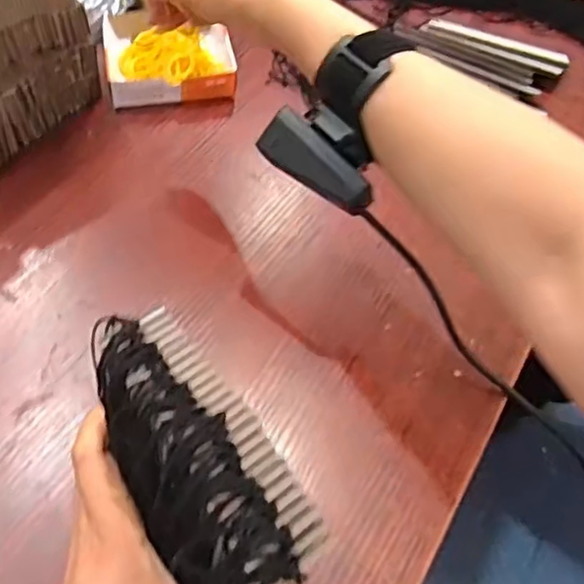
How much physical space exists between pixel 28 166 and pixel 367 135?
0.278 meters

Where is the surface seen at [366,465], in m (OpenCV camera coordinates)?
(0.038, 0.093, 0.383)

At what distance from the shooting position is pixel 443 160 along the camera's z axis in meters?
0.308

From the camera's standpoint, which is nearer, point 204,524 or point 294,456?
point 204,524

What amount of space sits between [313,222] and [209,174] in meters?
0.095

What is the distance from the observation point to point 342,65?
334mm

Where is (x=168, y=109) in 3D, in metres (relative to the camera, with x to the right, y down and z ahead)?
(-0.109, -0.162, 0.543)

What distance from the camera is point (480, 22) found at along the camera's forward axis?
662 mm

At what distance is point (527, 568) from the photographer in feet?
3.446

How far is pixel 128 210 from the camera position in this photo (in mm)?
471

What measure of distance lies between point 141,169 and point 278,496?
0.332 metres

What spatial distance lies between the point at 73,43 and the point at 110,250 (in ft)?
0.554

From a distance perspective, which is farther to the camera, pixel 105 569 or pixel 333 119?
pixel 333 119

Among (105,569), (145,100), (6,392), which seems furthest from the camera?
(145,100)

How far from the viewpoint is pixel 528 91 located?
0.571m

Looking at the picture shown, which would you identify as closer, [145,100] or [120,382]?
[120,382]

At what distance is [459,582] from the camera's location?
107.6 centimetres

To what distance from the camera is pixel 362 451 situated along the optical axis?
0.386 meters

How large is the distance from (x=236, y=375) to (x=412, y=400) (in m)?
0.104

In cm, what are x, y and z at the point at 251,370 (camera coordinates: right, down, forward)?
(-2.7, 4.7, 40.7)

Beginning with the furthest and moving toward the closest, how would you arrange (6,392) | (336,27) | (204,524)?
1. (6,392)
2. (336,27)
3. (204,524)

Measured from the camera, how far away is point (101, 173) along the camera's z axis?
0.484 metres
